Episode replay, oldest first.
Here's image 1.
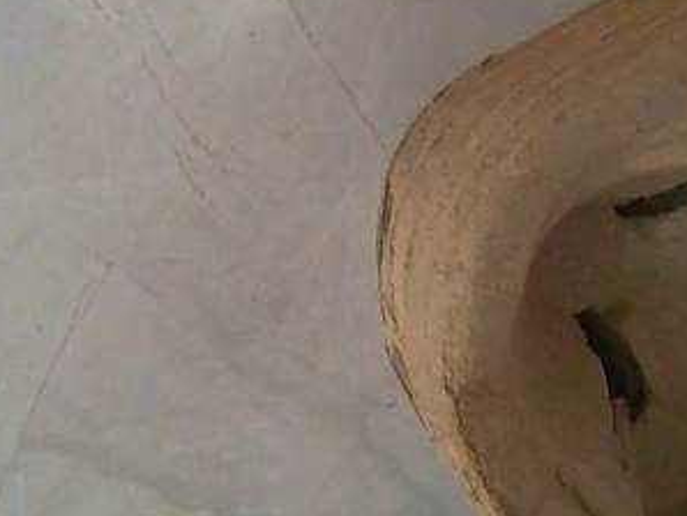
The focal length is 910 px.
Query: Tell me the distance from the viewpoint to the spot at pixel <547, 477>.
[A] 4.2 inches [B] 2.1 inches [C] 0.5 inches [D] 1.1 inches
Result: A
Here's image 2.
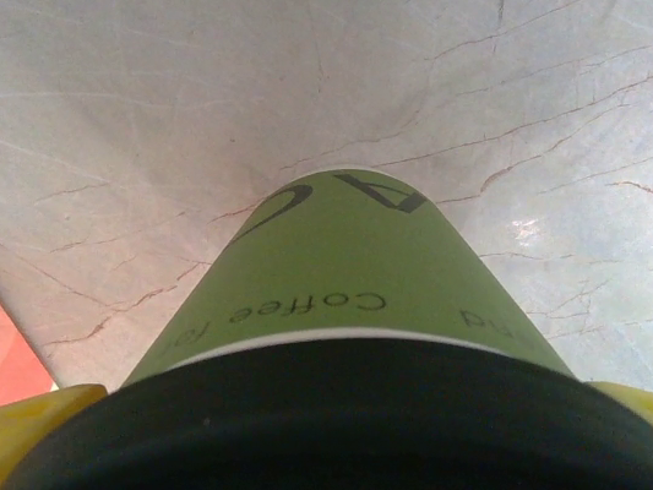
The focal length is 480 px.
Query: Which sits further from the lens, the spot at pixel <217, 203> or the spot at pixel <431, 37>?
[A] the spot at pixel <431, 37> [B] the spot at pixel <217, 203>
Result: B
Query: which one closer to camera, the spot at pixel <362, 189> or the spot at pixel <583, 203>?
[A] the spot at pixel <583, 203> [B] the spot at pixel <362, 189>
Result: B
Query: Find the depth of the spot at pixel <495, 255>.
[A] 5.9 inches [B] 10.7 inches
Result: A
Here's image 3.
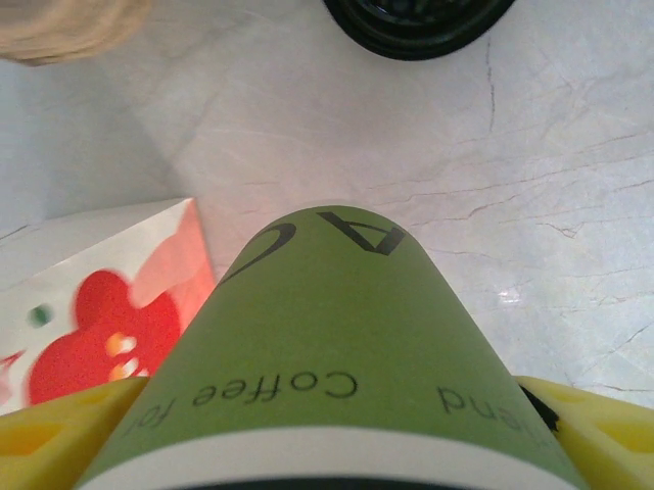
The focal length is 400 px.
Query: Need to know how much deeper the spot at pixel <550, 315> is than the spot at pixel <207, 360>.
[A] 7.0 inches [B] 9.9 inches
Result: A
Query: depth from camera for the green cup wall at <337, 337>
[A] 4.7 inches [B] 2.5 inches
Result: B
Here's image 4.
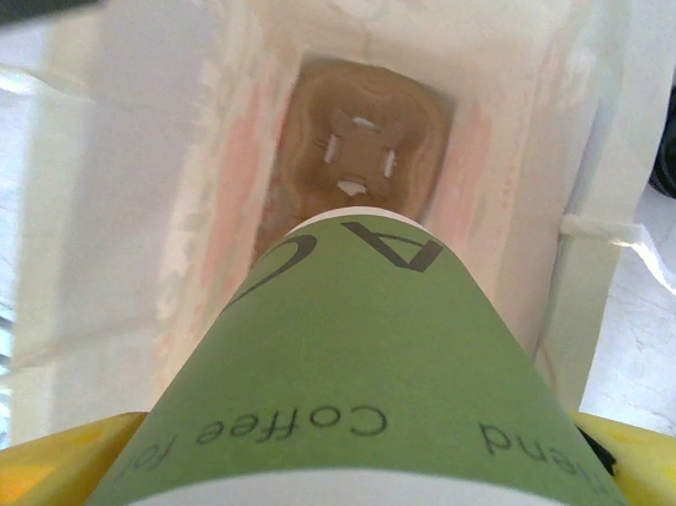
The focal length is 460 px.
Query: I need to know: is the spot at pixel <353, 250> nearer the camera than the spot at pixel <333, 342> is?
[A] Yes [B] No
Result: B
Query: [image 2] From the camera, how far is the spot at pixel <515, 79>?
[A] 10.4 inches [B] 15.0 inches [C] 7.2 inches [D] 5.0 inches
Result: D
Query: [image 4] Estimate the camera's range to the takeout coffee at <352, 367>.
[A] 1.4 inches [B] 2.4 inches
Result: B
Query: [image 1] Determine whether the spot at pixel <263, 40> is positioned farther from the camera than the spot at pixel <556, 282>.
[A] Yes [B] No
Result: A
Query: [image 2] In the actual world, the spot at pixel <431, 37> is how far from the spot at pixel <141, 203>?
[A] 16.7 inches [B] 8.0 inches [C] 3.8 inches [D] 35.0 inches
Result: C
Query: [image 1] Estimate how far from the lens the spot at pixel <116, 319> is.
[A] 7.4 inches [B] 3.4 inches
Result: A
